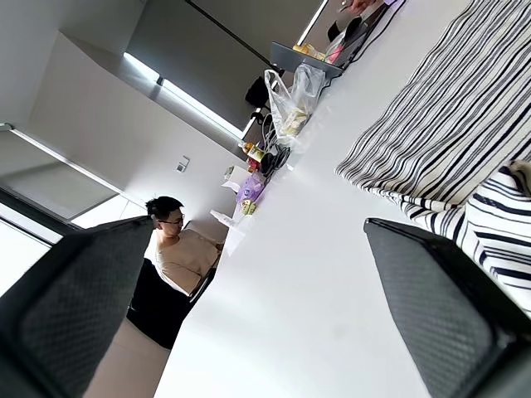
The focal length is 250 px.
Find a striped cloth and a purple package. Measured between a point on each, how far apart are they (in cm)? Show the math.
Striped cloth: pixel (441, 151), depth ≈ 22.1 cm
Purple package: pixel (251, 188), depth ≈ 90.8 cm
Difference in the image plane ≈ 21.2 cm
Depth difference = 90.8 - 22.1 = 68.7 cm
Distance = √(difference in the image plane² + depth difference²) = √(21.2² + 68.7²) = 71.9 cm
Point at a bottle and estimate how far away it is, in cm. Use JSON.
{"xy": [255, 151], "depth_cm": 119.6}
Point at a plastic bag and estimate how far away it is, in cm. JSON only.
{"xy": [294, 104], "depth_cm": 89.2}
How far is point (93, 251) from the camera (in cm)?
6.4
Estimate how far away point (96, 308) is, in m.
0.063
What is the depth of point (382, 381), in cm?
15.8
